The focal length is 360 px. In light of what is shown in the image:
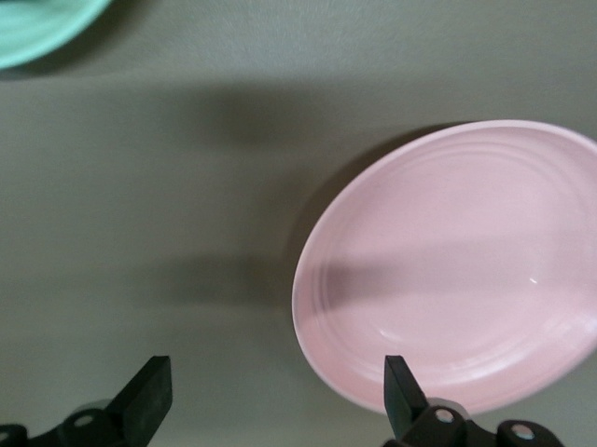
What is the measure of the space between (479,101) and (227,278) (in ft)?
0.549

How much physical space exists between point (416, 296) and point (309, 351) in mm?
73

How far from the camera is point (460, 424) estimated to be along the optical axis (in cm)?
10.0

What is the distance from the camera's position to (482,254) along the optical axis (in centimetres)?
21.0

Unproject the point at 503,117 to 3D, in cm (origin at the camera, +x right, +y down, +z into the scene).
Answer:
(10.4, -5.6, 18.4)

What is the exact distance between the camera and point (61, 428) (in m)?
0.101

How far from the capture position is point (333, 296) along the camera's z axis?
0.214 m

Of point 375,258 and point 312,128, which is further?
point 375,258

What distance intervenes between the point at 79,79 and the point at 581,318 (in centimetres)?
30.9

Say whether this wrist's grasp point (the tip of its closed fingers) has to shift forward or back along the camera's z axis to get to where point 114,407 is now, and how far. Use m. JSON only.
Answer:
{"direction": "back", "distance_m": 0.050}

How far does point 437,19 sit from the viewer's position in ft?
0.536

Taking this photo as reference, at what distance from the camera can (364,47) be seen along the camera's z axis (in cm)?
16.7

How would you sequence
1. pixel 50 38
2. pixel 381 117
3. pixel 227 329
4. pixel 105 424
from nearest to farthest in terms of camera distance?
1. pixel 105 424
2. pixel 50 38
3. pixel 381 117
4. pixel 227 329

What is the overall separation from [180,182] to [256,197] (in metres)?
0.040

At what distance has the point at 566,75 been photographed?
0.177 meters

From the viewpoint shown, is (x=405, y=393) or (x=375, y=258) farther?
(x=375, y=258)

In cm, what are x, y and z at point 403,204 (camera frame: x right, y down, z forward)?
(5.4, -1.2, 19.2)

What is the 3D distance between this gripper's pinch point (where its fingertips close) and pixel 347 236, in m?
0.074

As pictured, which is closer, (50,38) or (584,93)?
(50,38)

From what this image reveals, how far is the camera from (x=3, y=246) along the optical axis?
0.199 m

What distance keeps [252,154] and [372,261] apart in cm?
9.0

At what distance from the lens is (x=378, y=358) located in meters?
0.233

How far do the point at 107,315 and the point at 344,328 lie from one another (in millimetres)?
146

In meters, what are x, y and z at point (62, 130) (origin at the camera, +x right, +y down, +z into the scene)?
(-0.116, -0.047, 0.175)

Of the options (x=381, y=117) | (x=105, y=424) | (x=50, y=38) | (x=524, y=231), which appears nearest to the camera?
(x=105, y=424)

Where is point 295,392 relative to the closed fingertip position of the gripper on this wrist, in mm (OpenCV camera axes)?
(6, 56, 94)

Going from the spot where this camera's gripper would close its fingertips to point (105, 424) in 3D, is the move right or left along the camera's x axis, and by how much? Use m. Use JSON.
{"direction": "left", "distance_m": 0.045}
